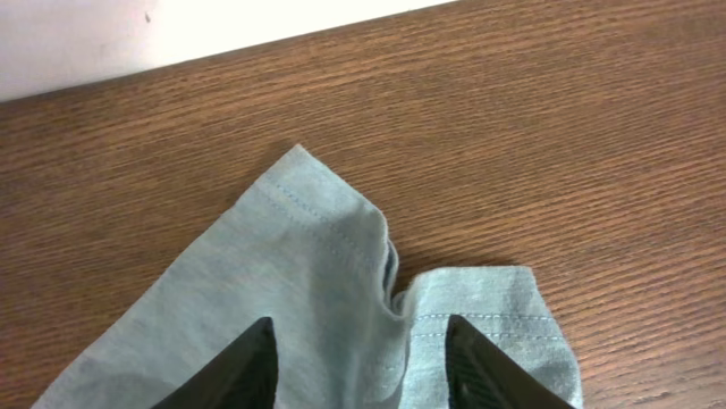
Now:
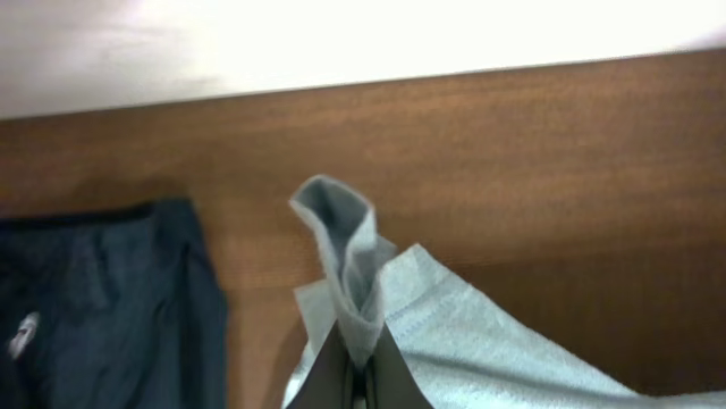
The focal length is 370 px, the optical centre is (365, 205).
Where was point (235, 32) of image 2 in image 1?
out of view
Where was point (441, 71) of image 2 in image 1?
[173, 53]
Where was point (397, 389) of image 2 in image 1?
on the gripper
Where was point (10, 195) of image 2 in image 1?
out of view
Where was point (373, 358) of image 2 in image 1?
on the gripper
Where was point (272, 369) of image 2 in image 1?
out of view
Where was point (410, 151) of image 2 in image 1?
[114, 230]
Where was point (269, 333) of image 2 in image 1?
out of view
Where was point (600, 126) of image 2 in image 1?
[507, 117]
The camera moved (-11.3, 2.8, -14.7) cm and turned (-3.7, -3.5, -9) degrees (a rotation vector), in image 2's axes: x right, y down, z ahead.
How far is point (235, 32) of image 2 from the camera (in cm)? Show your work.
Same point in image 1: out of view, so can't triangulate
Estimated depth ≈ 22.0 cm
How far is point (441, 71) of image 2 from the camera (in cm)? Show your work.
Same point in image 1: (173, 53)
Lens distortion: small
Corrected for the turn = (173, 53) rotated by (3.7, 3.5, 9) degrees = (223, 2)
Disparity in x = 223 − 441 = -218 px
Pixels from centre = 223 − 365 = -142 px
Depth = (focal length × move right − pixels from centre × move ahead) ÷ disparity = (370 × (-11.3) − (-142) × (-14.7)) ÷ (-218) = (-4181 − 2087.4) ÷ (-218) = -6268.4 ÷ (-218) = 28.8 cm
